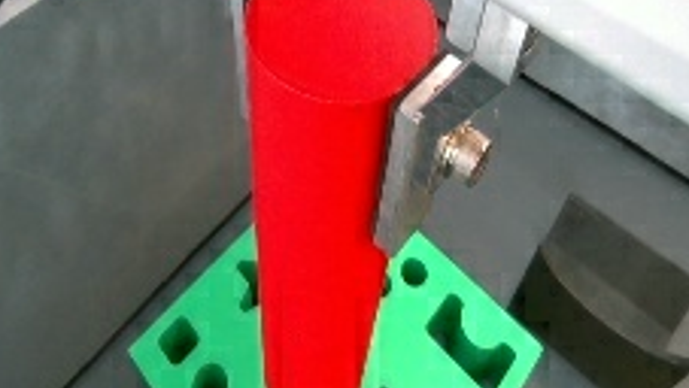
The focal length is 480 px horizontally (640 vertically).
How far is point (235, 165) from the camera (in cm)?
48.2
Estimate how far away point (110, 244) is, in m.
0.407
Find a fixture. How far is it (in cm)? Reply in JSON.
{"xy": [614, 292], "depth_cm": 43.0}
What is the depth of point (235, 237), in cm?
47.5
